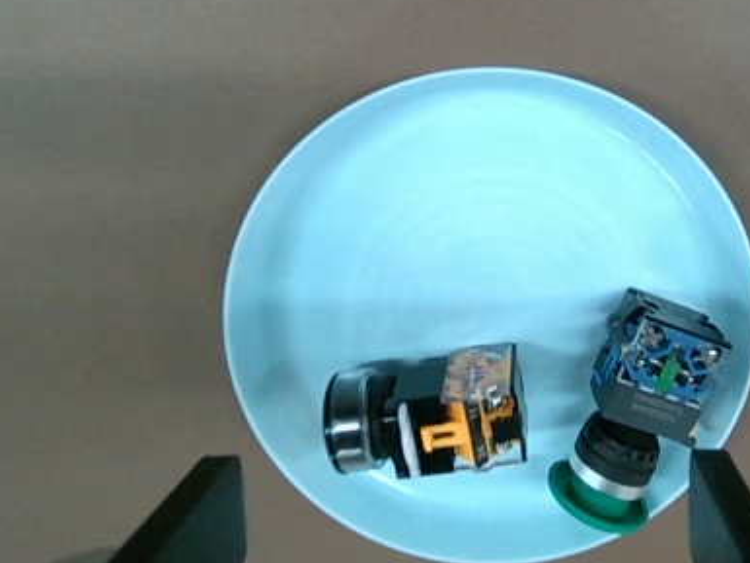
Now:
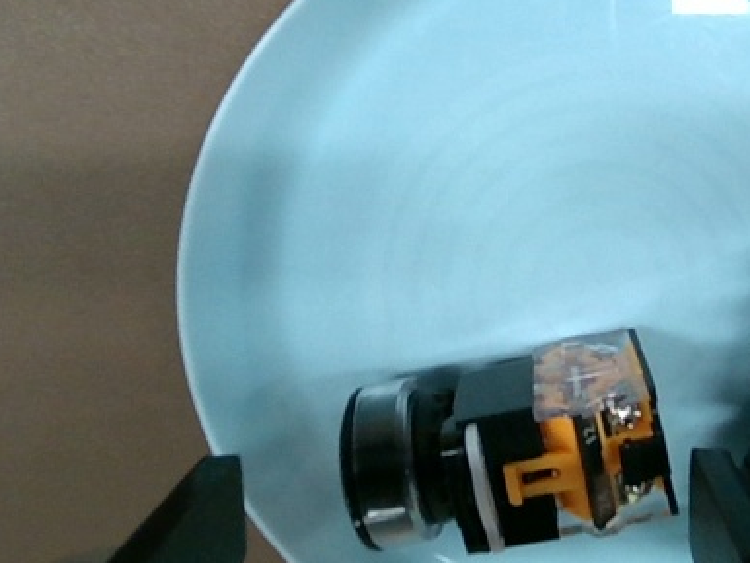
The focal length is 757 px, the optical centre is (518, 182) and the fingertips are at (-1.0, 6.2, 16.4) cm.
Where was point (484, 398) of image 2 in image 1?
[412, 387]
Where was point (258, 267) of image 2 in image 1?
[274, 294]
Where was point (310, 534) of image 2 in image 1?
[302, 460]
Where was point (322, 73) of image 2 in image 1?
[321, 174]
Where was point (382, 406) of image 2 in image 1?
[350, 386]
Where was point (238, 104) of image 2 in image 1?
[266, 197]
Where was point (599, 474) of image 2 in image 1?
[478, 436]
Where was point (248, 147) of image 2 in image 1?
[270, 220]
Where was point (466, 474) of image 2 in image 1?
[397, 432]
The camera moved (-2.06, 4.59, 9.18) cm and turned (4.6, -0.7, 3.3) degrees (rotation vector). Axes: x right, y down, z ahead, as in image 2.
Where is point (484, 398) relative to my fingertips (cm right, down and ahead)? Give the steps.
Match in image 1: (412, 387)
Lens distortion: small
With the camera's turn undone = (412, 387) rotated by (-4.6, 0.7, -3.3) degrees = (433, 459)
Disparity in y = 459 - 398 = 61 px
Pixels from centre = 459 - 182 = 277 px
Depth = (focal length × move down - pixels from centre × move ahead) / disparity = (757 × 4.59 - 277 × 9.18) / 61 = (3474.63 - 2542.86) / 61 = 931.77 / 61 = 15.3 cm
Right of the camera = (x - centre x) × depth / focal length = (484 - 518) × 15.3 / 757 = -0.7 cm
Down from the camera = (y - centre y) × depth / focal length = (398 - 182) × 15.3 / 757 = 4.4 cm
From the fingertips = (right, down, depth) - fingertips = (-0.7, 4.4, 15.3) - (-1.0, 6.2, 16.4) = (0.3, -1.8, -1.1) cm
Between the fingers? no
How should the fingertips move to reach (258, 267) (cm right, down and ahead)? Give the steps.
Match in image 1: (274, 294)
Lens distortion: small
With the camera's turn undone = (274, 294) rotated by (-4.6, 0.7, -3.3) degrees = (289, 370)
Disparity in y = 370 - 267 = 103 px
Pixels from centre = 370 - 182 = 188 px
Depth = (focal length × move down - pixels from centre × move ahead) / disparity = (757 × 4.59 - 188 × 9.18) / 103 = (3474.63 - 1725.84) / 103 = 1748.79 / 103 = 17.0 cm
Right of the camera = (x - centre x) × depth / focal length = (258 - 518) × 17.0 / 757 = -5.8 cm
Down from the camera = (y - centre y) × depth / focal length = (267 - 182) × 17.0 / 757 = 1.9 cm
From the fingertips = (right, down, depth) - fingertips = (-5.8, 1.9, 17.0) - (-1.0, 6.2, 16.4) = (-4.8, -4.3, 0.6) cm
Between the fingers? no
